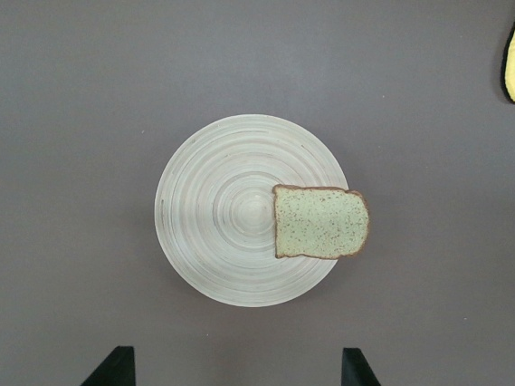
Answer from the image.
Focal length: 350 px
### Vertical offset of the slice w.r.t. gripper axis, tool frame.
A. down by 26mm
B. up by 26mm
B

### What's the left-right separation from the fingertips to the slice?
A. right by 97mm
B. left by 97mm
A

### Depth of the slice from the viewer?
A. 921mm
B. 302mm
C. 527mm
C

